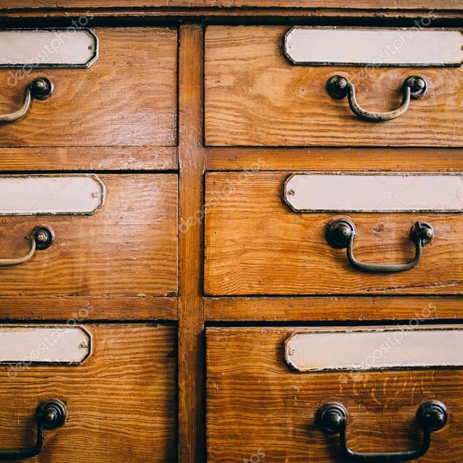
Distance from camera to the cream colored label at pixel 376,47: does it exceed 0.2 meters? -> yes
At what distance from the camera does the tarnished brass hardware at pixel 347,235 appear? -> 0.328 meters
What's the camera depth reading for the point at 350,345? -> 0.343 meters
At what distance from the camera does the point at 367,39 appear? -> 0.343 meters
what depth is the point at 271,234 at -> 0.342 meters
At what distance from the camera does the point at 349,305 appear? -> 0.345 meters
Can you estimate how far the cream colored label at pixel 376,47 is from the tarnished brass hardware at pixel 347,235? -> 0.142 meters
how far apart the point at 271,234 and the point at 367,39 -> 0.160 meters
